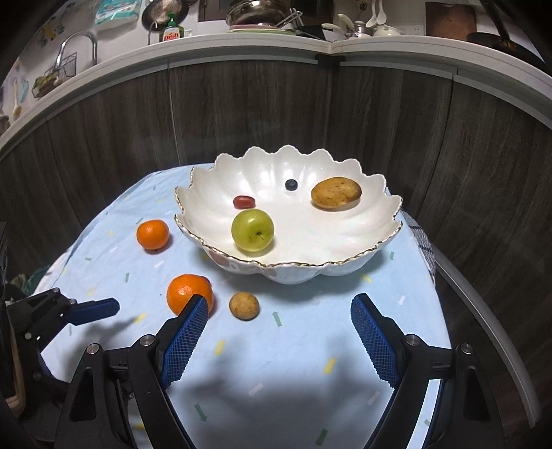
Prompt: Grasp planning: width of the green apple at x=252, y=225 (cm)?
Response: 4.7 centimeters.

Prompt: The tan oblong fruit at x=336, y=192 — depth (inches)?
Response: 11.7 inches.

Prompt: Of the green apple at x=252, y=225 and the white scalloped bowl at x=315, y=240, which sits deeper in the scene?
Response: The white scalloped bowl.

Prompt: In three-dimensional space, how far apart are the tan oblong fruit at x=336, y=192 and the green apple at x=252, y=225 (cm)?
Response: 14.3 centimeters.

